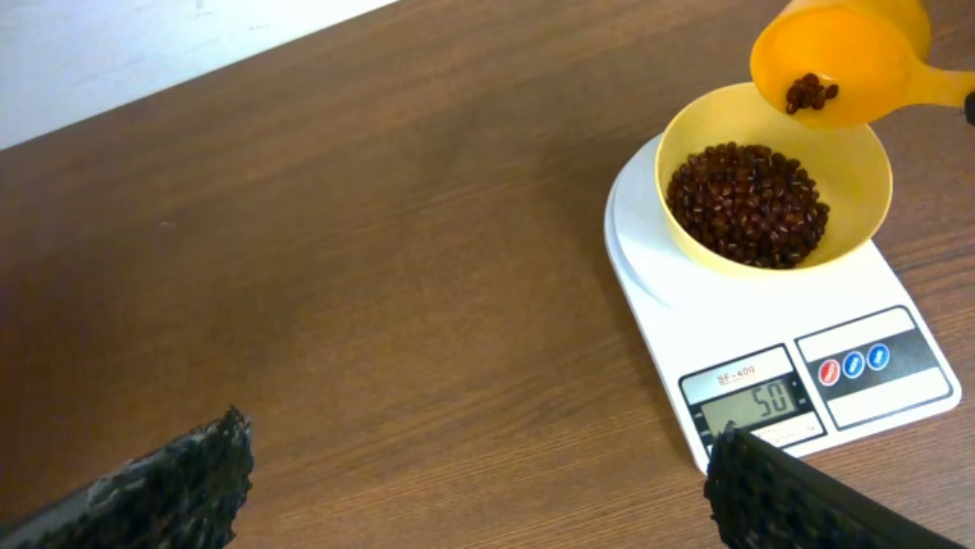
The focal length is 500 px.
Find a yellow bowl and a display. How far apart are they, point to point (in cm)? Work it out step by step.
Yellow bowl: pixel (728, 115), depth ≈ 30.3 cm
Display: pixel (759, 403), depth ≈ 29.1 cm
Difference in the image plane ≈ 17.5 cm
Depth difference = 30.3 - 29.1 = 1.2 cm
Straight-line distance = sqrt(difference in the image plane^2 + depth difference^2) = sqrt(17.5^2 + 1.2^2) = 17.5 cm
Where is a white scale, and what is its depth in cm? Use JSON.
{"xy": [800, 357], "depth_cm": 29.3}
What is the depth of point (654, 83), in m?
0.404
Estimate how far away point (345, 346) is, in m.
0.369
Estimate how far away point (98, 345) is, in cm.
40.8
